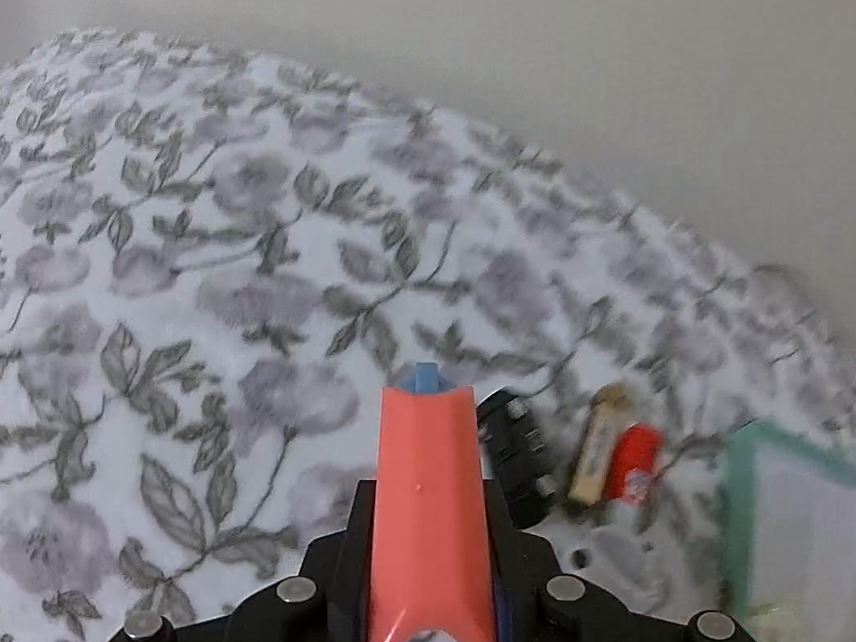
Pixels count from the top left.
Query: how wide the orange block at (431,577) is?
Result: 0.8 inches
Query: Can you tell how far the orange block at (431,577) is from the camera?
Result: 3.0 inches
